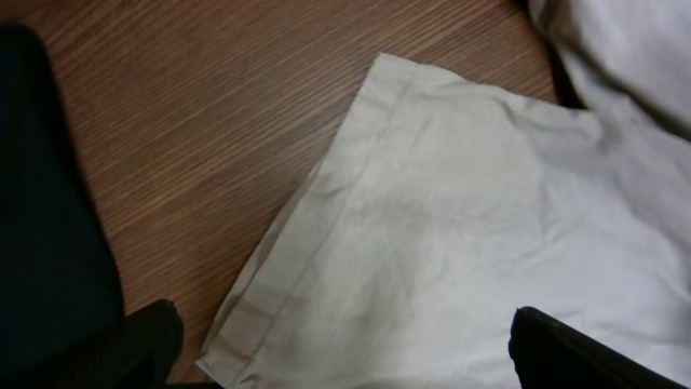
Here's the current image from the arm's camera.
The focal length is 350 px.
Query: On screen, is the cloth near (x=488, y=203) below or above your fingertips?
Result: above
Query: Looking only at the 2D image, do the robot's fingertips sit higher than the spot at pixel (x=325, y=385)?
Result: yes
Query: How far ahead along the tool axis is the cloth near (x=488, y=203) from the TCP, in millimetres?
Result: ~153mm
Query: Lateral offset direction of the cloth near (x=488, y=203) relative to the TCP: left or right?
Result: right
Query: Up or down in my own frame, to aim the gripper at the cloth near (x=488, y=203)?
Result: down
